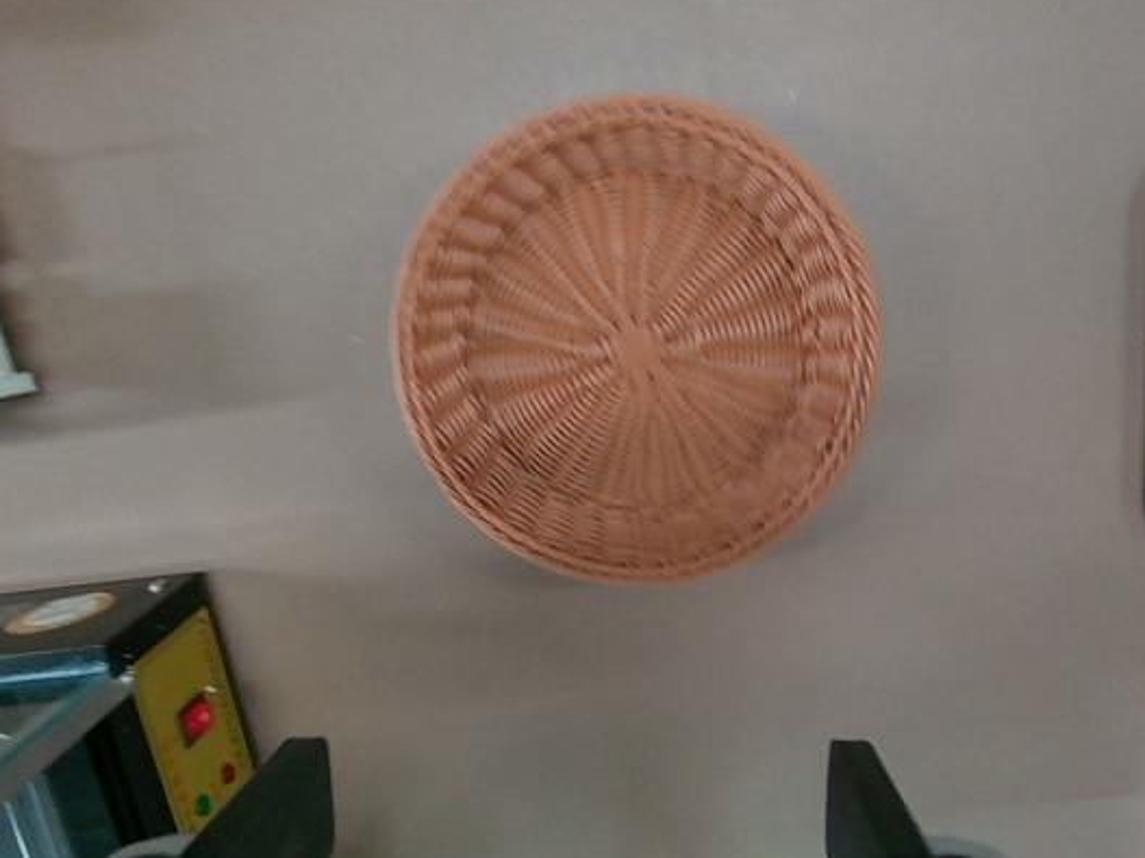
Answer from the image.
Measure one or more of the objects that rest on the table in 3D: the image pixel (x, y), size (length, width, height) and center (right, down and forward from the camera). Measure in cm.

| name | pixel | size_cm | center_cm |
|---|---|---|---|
| round wicker basket | [637, 337] | [28.2, 28.0, 6.0] | [4.1, -4.8, 53.3] |

